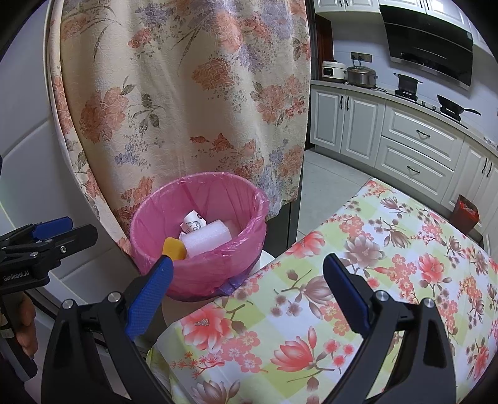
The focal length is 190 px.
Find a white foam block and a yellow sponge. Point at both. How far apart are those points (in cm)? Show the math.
White foam block: pixel (206, 239), depth ≈ 32.1 cm
Yellow sponge: pixel (173, 247), depth ≈ 36.4 cm
Offset across the image ≈ 8.5 cm
Depth offset = 36.4 - 32.1 = 4.3 cm
Straight-line distance = √(offset across the image² + depth offset²) = √(8.5² + 4.3²) = 9.5 cm
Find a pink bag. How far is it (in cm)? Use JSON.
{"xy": [225, 197], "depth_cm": 42.2}
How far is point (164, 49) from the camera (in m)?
0.25
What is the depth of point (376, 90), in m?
1.13
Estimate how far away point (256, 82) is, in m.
0.40
